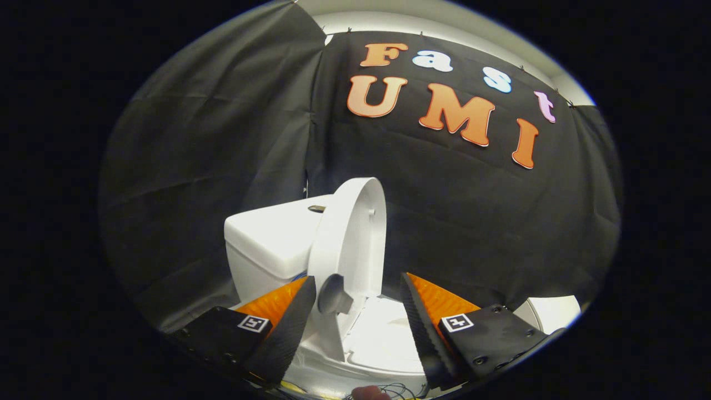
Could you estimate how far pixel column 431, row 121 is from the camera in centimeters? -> ~87.6 cm
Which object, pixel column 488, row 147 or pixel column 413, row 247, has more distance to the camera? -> Pixel column 413, row 247
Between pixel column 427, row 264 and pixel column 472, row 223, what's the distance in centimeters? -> ~43.2 cm
